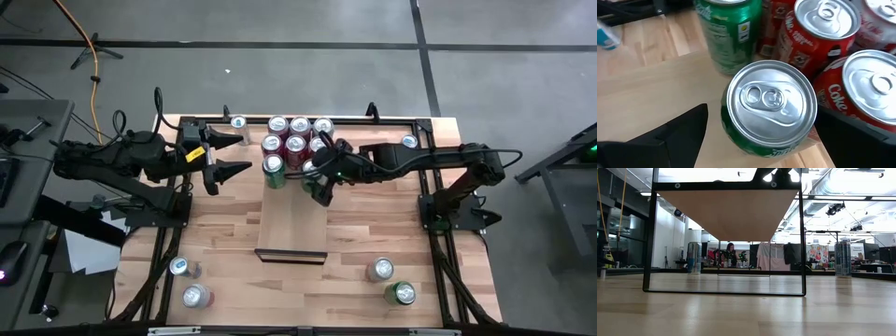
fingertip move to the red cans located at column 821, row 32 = 4 centimeters right, 5 centimeters up, 3 centimeters forward
